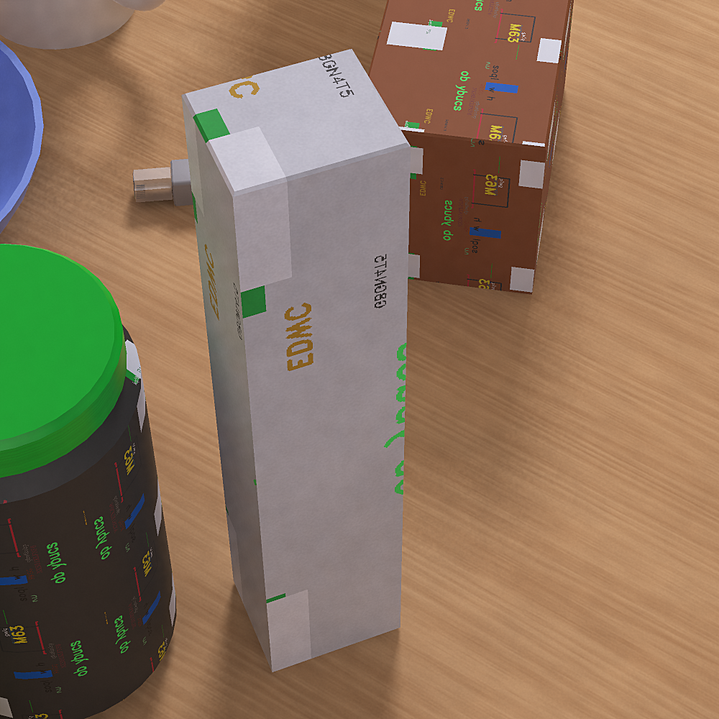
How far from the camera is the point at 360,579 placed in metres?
0.570

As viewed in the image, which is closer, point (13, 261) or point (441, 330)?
point (13, 261)

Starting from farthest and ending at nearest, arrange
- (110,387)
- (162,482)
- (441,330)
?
1. (441,330)
2. (162,482)
3. (110,387)

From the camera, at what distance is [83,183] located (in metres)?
0.734

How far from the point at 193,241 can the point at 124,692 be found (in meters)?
0.203

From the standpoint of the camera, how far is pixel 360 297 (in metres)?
0.469

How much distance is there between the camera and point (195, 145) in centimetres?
44.9

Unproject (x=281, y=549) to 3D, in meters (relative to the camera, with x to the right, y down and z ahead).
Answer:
(-0.023, 0.056, 0.541)

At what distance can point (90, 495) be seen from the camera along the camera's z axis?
0.498 m

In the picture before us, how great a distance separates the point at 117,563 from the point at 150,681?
0.076 m

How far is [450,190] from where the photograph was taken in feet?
2.163

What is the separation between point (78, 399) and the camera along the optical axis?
479mm

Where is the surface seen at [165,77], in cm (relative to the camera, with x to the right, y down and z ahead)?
(-8.2, -11.9, 77.4)

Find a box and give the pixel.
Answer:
(475,130)

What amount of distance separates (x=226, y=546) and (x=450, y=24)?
0.689 ft

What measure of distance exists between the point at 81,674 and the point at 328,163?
0.668ft

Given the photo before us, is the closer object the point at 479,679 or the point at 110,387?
the point at 110,387

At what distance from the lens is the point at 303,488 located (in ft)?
1.712
